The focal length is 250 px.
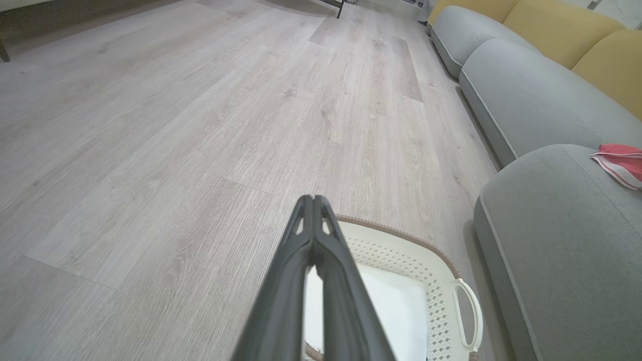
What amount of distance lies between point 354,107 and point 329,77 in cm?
25.9

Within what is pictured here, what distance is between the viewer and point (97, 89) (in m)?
0.77

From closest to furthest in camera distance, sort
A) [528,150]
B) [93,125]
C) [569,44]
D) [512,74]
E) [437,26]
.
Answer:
[93,125] < [528,150] < [512,74] < [569,44] < [437,26]

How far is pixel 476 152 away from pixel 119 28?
1.73m

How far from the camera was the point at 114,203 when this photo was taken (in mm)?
534

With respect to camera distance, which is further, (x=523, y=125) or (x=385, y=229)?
(x=523, y=125)

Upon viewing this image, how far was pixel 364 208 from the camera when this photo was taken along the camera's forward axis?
705 mm

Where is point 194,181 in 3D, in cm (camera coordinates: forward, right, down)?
(62.5, -31.8, 2.3)

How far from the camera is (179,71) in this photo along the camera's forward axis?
94.4cm

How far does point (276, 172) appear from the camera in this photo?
2.341 feet

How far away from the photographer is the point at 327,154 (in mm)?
826

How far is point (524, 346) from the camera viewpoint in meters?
0.44

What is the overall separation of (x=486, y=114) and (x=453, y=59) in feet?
2.46

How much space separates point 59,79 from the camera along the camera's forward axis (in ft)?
2.48

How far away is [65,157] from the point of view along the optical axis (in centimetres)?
57.8

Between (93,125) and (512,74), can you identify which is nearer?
(93,125)

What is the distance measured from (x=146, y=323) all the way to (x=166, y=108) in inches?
25.01

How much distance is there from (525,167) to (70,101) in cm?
127.1

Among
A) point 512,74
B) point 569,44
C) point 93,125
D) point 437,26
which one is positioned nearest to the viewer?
point 93,125

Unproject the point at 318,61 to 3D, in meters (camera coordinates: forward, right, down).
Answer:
(1.356, -0.004, -0.612)

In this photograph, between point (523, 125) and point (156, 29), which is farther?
point (156, 29)

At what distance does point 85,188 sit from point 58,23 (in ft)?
3.31

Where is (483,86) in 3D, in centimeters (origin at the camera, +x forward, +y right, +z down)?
(129.3, 88.6, -46.1)
